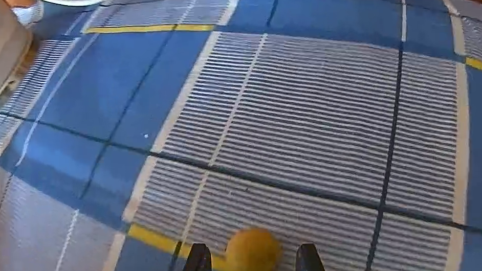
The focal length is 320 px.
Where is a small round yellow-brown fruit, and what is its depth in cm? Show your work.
Position in the image: (252, 250)
Endpoints: (227, 245), (279, 258)
Size in the image = sqrt((279 - 227)^2 + (258 - 245)^2) = 54 px
Physical size: about 2.4 cm
Distance = focal length * physical size / size in the image = 320 * 2.4 / 54 = 14.2 cm
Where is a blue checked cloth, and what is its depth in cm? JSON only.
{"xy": [465, 165], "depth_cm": 13.9}
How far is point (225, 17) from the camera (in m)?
0.225
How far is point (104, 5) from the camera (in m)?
0.291
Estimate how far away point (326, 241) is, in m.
0.143
